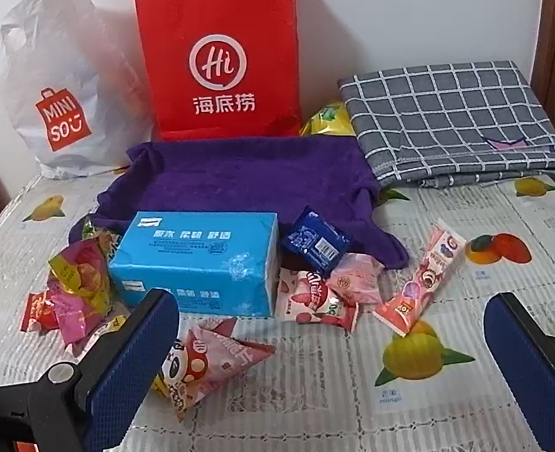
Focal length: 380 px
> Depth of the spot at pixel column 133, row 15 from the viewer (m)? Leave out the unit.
0.55
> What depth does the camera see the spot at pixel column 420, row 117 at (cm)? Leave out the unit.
54
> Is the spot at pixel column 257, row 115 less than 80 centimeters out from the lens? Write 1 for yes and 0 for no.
1
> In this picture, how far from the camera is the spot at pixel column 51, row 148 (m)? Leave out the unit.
0.55
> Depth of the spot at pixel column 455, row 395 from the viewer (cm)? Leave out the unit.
26
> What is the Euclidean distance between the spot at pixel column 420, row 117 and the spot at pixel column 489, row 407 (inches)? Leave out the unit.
17
